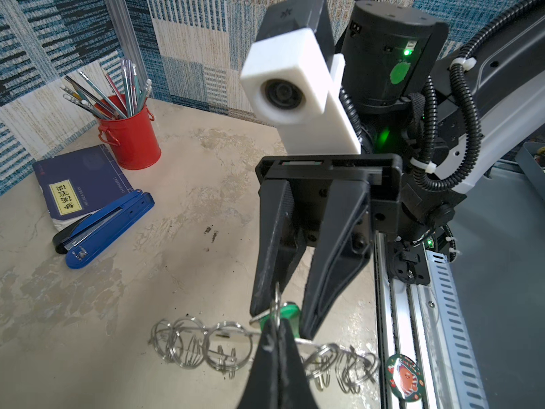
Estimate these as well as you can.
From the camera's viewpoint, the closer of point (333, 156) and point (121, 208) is point (333, 156).
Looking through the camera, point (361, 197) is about 0.127 meters away.
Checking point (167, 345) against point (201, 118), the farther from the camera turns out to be point (201, 118).
